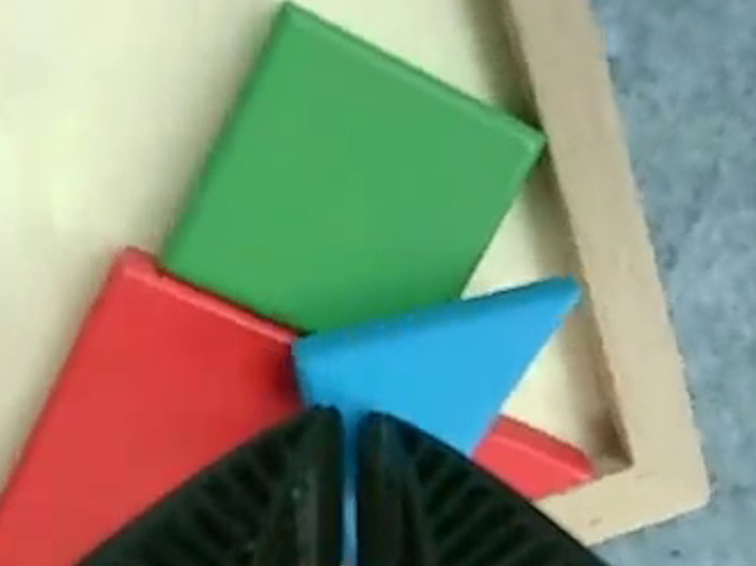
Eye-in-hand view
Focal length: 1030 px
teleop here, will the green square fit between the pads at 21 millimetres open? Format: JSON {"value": false}
